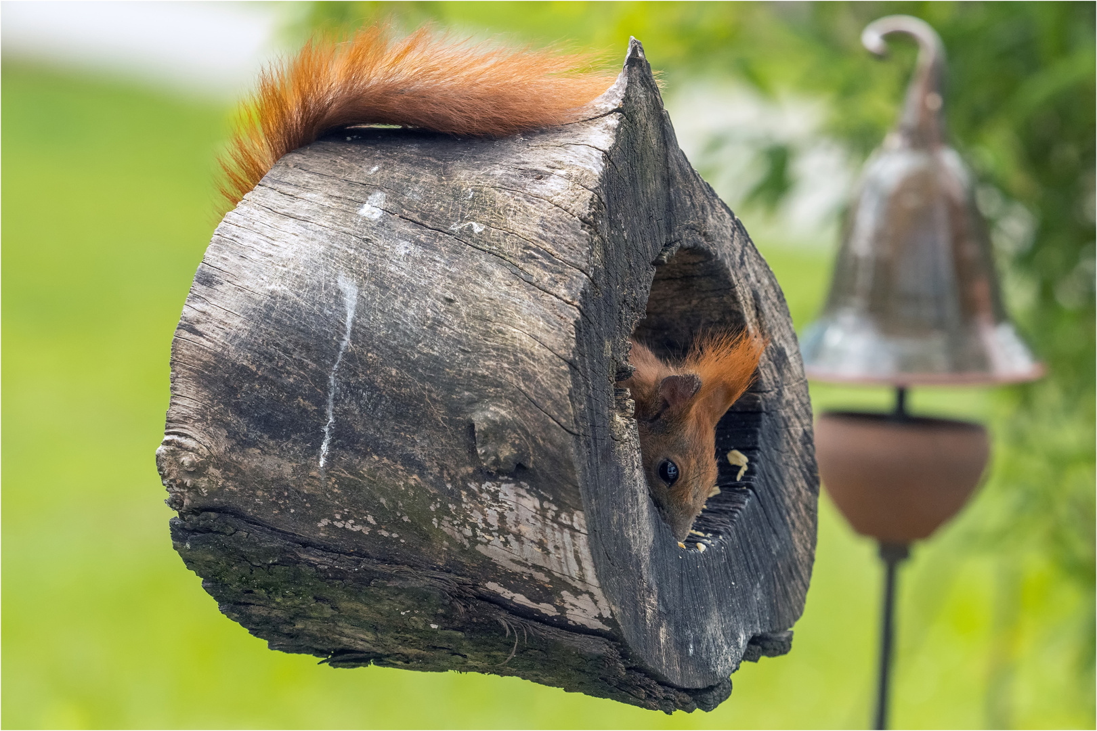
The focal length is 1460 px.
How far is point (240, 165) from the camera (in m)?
0.524
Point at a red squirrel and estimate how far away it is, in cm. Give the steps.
Location: (493, 109)
Edges: (309, 42), (721, 415)
Apparent span = sqrt((721 - 309)^2 + (415 - 42)^2) = 556 px
Real span ≈ 19.2 cm
Distance from the camera = focal length * real span / apparent span = 1460 * 19.2 / 556 = 50.4 cm
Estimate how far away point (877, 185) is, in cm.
78.0
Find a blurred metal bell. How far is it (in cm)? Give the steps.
Location: (914, 258)
Edges: (911, 19), (917, 380)
Apparent span = sqrt((917 - 911)^2 + (380 - 19)^2) = 361 px
Real span ≈ 19.2 cm
Distance from the camera = focal length * real span / apparent span = 1460 * 19.2 / 361 = 77.7 cm
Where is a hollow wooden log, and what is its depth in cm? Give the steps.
Location: (486, 413)
Edges: (190, 298), (810, 539)
Apparent span = sqrt((810 - 190)^2 + (539 - 298)^2) = 665 px
Real span ≈ 20.9 cm
Distance from the camera = focal length * real span / apparent span = 1460 * 20.9 / 665 = 45.9 cm
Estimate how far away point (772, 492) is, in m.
0.547
